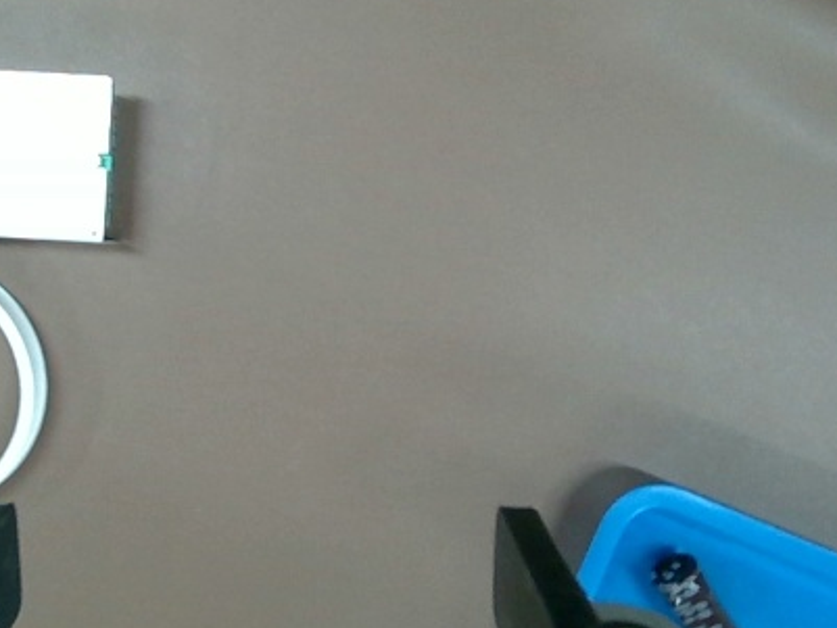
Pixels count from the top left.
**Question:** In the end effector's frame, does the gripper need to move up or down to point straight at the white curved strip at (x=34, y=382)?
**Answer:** Down.

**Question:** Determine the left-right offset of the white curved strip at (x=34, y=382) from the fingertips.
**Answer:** Left 15.9 cm.

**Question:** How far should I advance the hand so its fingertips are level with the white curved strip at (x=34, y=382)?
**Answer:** Approx. 33.2 cm.

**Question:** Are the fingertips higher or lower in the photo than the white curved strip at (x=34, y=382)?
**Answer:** Lower.

